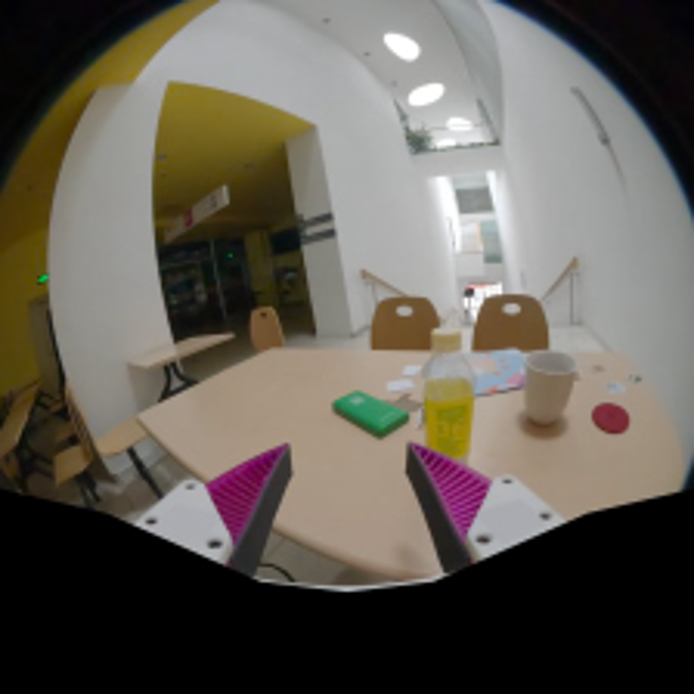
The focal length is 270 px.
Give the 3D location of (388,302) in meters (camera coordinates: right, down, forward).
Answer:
(0.197, -0.209, 1.270)

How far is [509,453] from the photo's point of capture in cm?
28.8

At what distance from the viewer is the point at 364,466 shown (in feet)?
1.09

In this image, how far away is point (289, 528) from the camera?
0.790 feet

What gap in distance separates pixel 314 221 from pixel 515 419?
3.59 metres

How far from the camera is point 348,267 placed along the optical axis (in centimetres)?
352.9

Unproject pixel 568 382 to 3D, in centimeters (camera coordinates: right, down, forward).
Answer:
(29.5, 4.9, 26.7)

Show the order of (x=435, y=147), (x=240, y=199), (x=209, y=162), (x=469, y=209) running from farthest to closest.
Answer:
(x=469, y=209) > (x=435, y=147) > (x=240, y=199) > (x=209, y=162)

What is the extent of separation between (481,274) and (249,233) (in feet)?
24.82

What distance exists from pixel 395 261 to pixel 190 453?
15.500 ft

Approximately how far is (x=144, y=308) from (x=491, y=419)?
1.80m

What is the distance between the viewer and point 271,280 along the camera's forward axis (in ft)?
27.65

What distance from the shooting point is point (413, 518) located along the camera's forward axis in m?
0.23

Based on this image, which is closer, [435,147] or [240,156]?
[240,156]

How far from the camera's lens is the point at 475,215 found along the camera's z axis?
23.111 feet

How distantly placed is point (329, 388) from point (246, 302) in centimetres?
878.2

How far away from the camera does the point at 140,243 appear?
1.23 meters

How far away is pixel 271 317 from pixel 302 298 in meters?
6.50

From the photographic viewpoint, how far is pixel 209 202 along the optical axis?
2876 millimetres

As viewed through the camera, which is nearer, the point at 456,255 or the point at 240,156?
the point at 240,156

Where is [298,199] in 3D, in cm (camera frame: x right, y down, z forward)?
(-67.6, -204.1, 335.7)

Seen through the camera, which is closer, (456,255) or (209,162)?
(209,162)

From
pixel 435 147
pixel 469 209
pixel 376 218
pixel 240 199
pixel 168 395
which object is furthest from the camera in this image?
pixel 469 209
